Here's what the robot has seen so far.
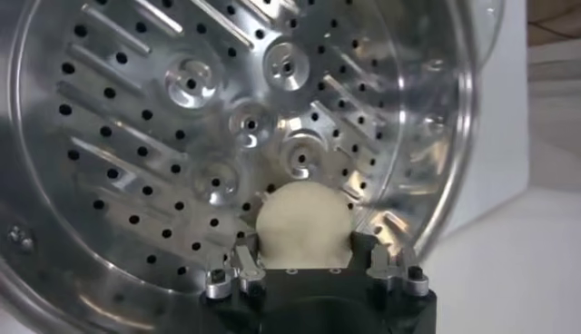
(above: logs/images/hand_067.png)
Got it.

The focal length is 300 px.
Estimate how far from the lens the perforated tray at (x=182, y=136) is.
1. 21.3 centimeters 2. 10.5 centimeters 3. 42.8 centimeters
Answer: 1. 21.3 centimeters
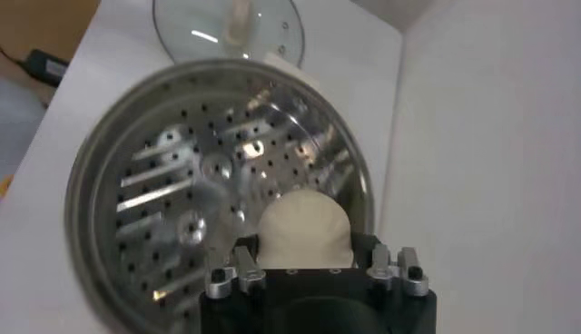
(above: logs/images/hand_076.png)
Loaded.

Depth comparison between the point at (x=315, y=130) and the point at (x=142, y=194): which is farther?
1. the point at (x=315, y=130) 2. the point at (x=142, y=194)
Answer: 1. the point at (x=315, y=130)
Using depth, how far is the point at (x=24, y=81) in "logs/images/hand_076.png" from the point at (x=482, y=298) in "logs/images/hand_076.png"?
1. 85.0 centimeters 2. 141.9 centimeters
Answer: 2. 141.9 centimeters
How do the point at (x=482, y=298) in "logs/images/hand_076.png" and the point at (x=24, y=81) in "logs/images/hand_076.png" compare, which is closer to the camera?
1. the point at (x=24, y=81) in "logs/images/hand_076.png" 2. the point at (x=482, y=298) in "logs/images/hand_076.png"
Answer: 2. the point at (x=482, y=298) in "logs/images/hand_076.png"
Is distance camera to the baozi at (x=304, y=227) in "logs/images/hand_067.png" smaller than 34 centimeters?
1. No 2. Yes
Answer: 2. Yes
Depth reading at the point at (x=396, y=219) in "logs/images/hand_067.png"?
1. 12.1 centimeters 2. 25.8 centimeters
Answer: 2. 25.8 centimeters
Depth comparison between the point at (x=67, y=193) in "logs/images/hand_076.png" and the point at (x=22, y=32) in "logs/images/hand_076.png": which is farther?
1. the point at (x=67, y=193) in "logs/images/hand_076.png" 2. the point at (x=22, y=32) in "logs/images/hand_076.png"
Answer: 2. the point at (x=22, y=32) in "logs/images/hand_076.png"
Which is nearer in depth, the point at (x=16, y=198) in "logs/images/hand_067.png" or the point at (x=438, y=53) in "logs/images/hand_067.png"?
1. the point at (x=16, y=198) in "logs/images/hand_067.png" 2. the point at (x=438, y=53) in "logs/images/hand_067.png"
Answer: 1. the point at (x=16, y=198) in "logs/images/hand_067.png"
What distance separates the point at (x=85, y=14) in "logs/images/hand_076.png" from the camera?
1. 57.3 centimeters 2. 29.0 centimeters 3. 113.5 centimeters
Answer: 3. 113.5 centimeters
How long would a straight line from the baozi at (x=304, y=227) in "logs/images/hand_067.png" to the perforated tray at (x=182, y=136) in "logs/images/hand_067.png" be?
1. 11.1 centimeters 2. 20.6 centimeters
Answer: 1. 11.1 centimeters
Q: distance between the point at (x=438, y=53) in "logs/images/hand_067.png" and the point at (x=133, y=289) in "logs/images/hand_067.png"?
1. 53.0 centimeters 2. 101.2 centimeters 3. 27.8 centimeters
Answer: 3. 27.8 centimeters
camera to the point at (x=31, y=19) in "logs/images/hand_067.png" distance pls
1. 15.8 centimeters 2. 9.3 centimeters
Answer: 1. 15.8 centimeters
